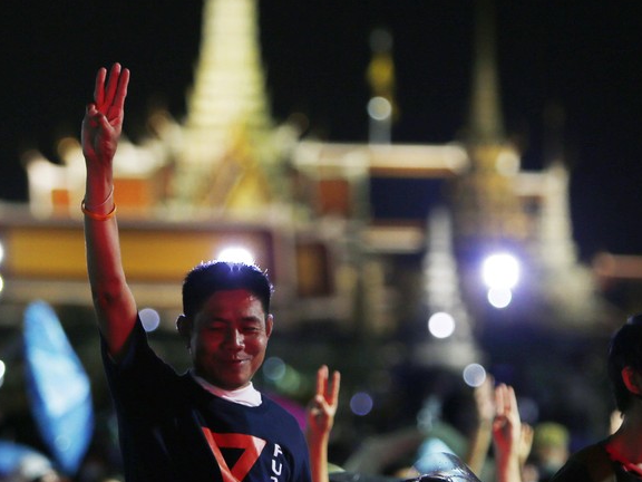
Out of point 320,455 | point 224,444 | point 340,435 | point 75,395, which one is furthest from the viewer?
point 340,435

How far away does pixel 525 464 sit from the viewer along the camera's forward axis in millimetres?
16032

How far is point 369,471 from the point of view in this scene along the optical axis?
13.5 metres

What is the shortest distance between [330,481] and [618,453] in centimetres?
230

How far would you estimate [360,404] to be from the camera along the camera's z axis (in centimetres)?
7427

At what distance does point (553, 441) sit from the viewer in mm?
16797

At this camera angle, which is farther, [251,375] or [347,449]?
[347,449]

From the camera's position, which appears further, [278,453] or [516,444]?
[516,444]

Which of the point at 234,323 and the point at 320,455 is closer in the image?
the point at 234,323

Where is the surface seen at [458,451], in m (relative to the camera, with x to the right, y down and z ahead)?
(0.61, 0.93, 15.16)

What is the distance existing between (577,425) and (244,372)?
4640 centimetres

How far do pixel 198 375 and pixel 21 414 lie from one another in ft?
57.5

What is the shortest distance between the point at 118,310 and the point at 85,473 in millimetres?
14691

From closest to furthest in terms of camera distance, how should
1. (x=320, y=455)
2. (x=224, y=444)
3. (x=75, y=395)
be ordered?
(x=224, y=444) < (x=320, y=455) < (x=75, y=395)

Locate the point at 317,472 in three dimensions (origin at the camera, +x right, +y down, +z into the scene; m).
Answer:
(-0.01, 0.61, 9.03)

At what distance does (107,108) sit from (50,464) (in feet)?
41.2

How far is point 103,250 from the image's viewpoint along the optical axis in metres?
7.26

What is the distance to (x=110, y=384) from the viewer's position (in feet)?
23.8

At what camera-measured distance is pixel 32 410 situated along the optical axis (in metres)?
21.3

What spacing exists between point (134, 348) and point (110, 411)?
44031 mm

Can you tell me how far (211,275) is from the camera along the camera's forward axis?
742 cm

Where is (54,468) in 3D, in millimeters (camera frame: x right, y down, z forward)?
(-1524, 1295, 19480)

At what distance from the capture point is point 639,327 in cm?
761
